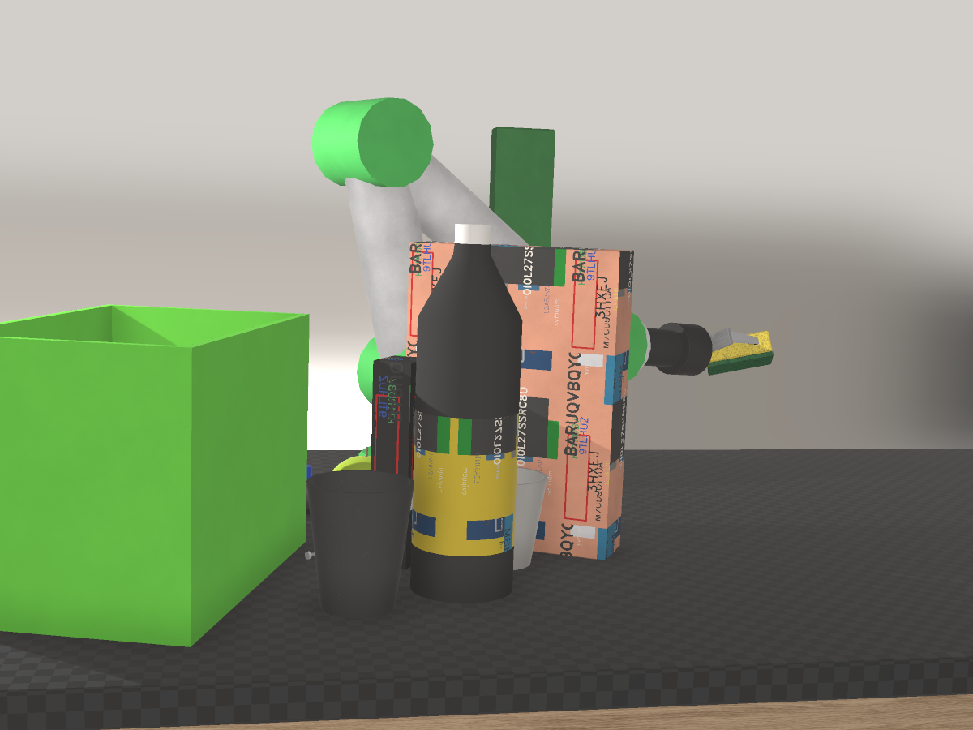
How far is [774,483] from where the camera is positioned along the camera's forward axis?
5.094 ft

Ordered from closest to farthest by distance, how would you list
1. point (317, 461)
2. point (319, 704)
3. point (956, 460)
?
1. point (319, 704)
2. point (317, 461)
3. point (956, 460)

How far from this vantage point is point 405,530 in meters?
1.010

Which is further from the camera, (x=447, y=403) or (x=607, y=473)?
(x=607, y=473)

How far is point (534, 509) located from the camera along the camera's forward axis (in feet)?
3.746

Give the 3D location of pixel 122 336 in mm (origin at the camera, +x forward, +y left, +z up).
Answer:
(1210, 348, 28)

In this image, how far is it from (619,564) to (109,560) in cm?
47.6

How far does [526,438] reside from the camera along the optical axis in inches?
47.22

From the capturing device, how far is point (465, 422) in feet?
3.366

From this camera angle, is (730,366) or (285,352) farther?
(730,366)

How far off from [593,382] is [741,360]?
0.649 meters

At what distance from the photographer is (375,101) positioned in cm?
136.2

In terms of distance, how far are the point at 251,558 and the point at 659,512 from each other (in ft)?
1.668

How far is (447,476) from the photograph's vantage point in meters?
1.034

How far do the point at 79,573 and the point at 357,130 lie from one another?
0.600m

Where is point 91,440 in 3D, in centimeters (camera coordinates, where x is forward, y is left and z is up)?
(91.4, 28.6, -5.5)

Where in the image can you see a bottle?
(466, 429)

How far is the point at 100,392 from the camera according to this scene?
2.981ft
